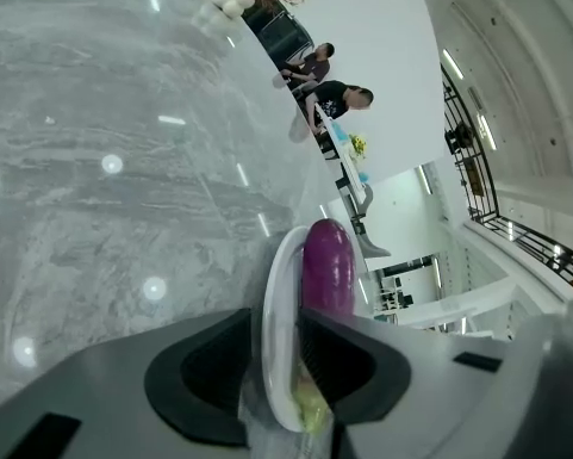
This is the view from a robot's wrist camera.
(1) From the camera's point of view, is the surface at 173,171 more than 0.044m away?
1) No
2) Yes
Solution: 2
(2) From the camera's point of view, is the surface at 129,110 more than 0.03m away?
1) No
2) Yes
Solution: 2
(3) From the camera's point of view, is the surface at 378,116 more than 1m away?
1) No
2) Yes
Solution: 2
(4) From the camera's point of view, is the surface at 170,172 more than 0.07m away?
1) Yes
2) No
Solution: 1
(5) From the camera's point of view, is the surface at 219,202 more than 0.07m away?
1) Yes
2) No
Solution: 1
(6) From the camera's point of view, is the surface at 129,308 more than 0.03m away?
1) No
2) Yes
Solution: 2
